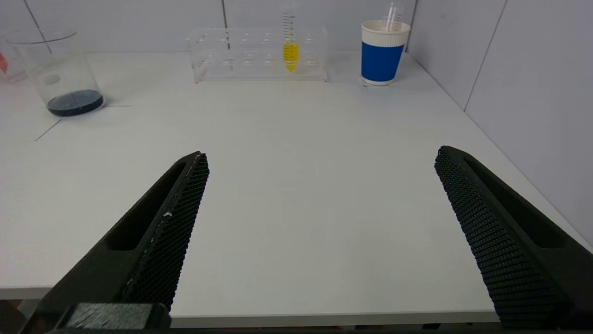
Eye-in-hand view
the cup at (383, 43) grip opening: 6 centimeters
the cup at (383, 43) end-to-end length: 9 centimeters
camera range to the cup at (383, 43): 47 centimeters
